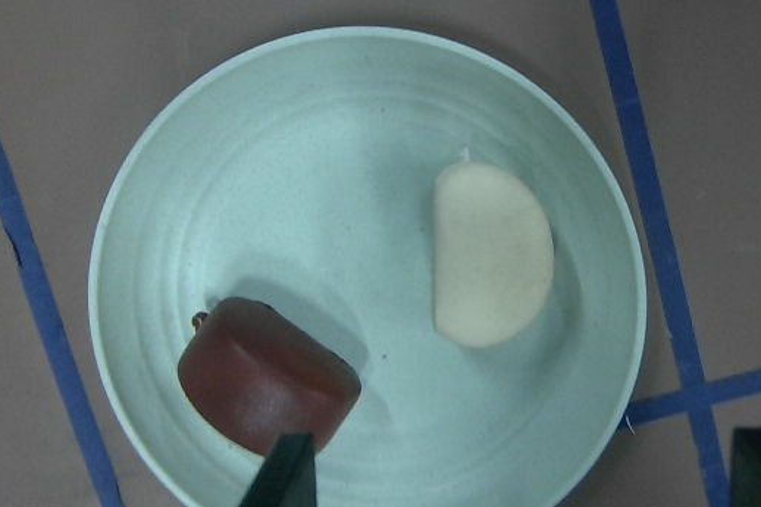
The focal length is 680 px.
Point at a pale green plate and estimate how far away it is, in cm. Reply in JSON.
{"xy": [276, 185], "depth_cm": 26.1}
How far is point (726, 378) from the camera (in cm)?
27.4
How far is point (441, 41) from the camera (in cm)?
23.3
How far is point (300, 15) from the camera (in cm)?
25.7
